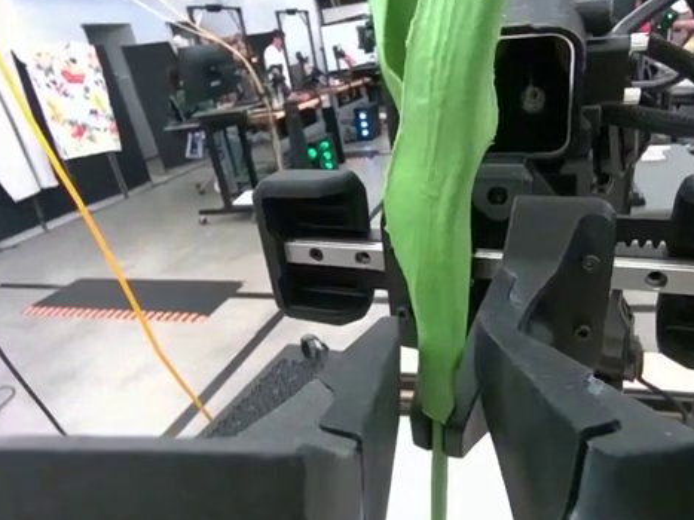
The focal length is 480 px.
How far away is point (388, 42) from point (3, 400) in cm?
309.2

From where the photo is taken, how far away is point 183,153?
19.975 ft

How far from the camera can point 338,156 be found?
535.9cm

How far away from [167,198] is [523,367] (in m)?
6.01

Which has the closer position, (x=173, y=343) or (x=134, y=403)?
(x=134, y=403)

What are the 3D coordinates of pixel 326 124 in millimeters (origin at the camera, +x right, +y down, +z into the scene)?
(-213, -1495, 5357)

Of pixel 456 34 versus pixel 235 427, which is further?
pixel 235 427

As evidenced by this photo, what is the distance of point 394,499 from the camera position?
1.785ft

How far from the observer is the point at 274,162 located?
5.07 meters

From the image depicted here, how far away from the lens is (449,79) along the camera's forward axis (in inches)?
3.25

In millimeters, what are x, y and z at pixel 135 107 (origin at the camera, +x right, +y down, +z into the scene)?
(-2430, -1770, 5849)

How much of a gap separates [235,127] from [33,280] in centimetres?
204.8

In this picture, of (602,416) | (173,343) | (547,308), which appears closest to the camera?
(602,416)

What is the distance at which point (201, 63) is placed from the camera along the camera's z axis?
13.615ft

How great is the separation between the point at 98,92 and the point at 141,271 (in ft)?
9.80

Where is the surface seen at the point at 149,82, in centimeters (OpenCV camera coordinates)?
(-223.4, -202.7, 572.9)

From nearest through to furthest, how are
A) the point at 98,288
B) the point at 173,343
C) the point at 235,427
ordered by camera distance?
the point at 235,427, the point at 173,343, the point at 98,288

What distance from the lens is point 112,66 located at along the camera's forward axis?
569.3cm

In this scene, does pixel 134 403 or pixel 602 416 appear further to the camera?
pixel 134 403

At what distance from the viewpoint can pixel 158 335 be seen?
2882 millimetres

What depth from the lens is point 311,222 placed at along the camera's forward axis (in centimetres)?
18.8

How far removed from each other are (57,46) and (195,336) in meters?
4.30

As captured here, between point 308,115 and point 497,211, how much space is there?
5.23m
